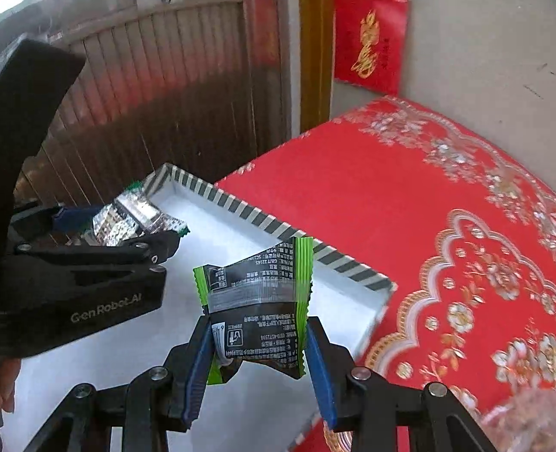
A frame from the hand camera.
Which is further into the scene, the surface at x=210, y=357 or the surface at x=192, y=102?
The surface at x=192, y=102

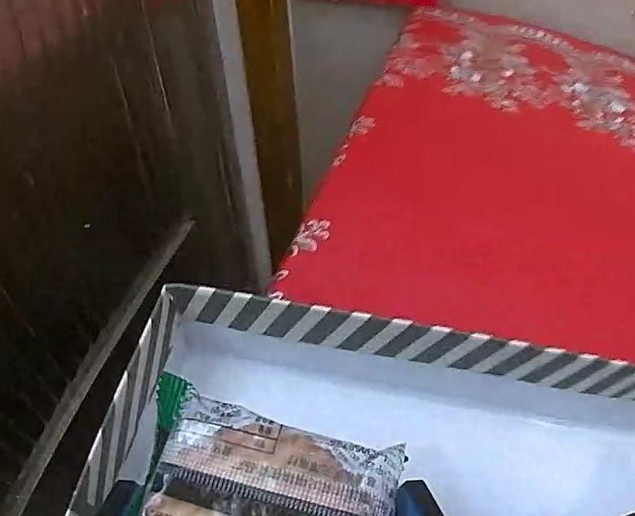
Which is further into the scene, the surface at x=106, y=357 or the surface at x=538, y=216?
The surface at x=106, y=357

